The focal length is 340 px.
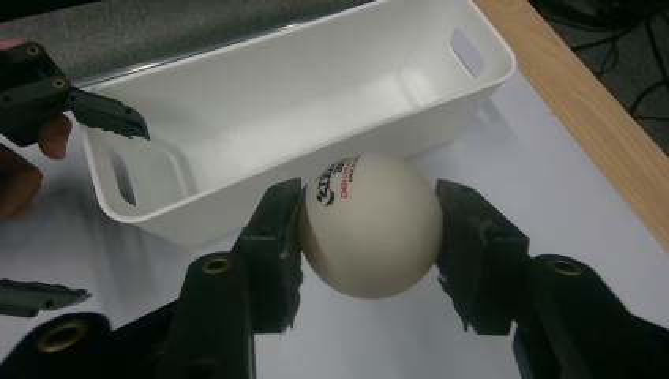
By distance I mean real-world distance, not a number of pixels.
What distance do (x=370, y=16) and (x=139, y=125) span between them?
179 millimetres

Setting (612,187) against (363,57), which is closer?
(363,57)

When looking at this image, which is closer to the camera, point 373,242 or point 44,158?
point 373,242

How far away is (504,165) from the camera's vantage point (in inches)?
12.31

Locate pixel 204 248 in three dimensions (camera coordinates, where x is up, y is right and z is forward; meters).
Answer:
(-0.047, -0.103, 0.272)

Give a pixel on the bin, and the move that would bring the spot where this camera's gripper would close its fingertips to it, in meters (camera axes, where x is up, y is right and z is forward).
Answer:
(276, 78), offset (0.095, -0.054, 0.161)

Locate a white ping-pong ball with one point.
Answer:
(371, 237)

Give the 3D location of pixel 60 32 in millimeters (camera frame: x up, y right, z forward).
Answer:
(548, -956, 1192)

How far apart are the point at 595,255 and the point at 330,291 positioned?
224 millimetres

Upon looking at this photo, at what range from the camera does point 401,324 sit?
25.8 cm

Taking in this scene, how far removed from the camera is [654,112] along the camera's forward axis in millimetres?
1105

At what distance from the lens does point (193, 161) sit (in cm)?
29.8

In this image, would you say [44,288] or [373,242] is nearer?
[373,242]

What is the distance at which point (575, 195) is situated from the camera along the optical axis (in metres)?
0.306

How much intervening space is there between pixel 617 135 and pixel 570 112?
5.1 centimetres

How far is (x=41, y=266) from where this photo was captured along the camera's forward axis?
26.4 centimetres

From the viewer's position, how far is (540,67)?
1.248 feet

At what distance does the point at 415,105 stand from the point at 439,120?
85 millimetres

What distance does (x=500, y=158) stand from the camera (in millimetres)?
315
